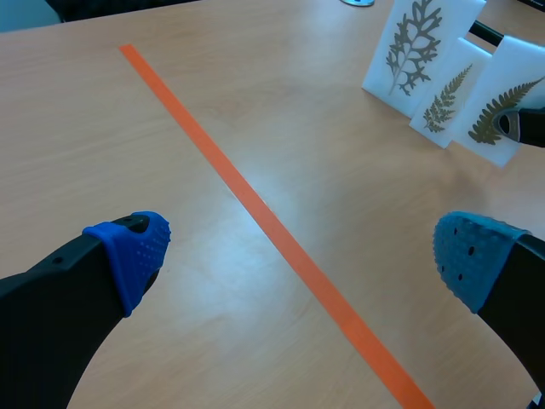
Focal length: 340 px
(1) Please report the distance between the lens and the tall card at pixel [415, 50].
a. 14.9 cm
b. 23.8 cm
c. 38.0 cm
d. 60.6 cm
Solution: c.
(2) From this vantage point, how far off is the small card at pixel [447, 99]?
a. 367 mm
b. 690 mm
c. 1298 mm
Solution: a.
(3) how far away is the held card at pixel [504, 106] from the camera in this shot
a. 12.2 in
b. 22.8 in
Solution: a.
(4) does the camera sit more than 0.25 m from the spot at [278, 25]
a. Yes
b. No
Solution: a.
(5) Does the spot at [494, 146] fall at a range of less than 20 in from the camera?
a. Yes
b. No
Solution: a.
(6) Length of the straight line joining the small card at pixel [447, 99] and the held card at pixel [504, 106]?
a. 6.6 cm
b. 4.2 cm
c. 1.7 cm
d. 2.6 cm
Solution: a.
